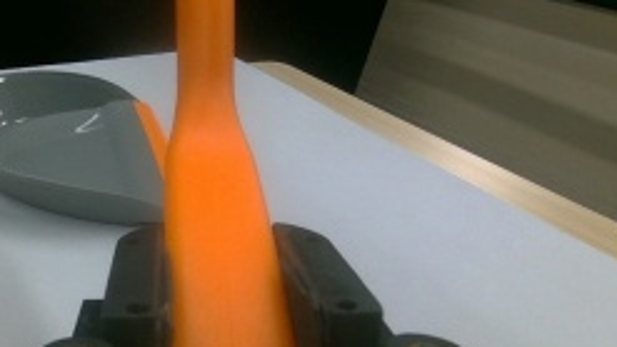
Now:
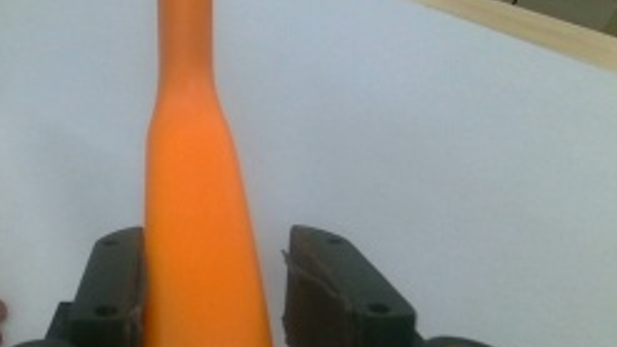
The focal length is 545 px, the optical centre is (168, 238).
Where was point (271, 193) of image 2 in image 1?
out of view
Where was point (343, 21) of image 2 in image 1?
[473, 230]
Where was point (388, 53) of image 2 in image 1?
[516, 271]
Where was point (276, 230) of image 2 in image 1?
out of view
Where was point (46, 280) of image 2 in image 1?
out of view
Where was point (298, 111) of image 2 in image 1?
[420, 312]
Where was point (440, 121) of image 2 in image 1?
out of view
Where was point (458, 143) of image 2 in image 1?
out of view
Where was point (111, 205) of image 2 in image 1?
out of view
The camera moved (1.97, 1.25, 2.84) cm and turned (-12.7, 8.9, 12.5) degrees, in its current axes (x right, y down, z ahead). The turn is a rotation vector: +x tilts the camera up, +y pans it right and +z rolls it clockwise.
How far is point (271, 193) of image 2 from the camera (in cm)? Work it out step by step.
Match in image 1: out of view, so can't triangulate
Estimated depth: about 21.7 cm
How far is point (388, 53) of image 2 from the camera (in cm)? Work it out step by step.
Match in image 1: (516, 271)
Lens distortion: small
Without the rotation = (516, 271) rotated by (12.7, -8.9, -12.5) degrees = (400, 89)
Shift in y = 89 - 53 = 36 px
Pixels from centre = 89 - 238 = -149 px
Depth = (focal length * move down - pixels from centre * move ahead) / shift = (545 * 1.25 - (-149) * 2.84) / 36 = (681.25 - (-423.16)) / 36 = 1104.41 / 36 = 30.7 cm
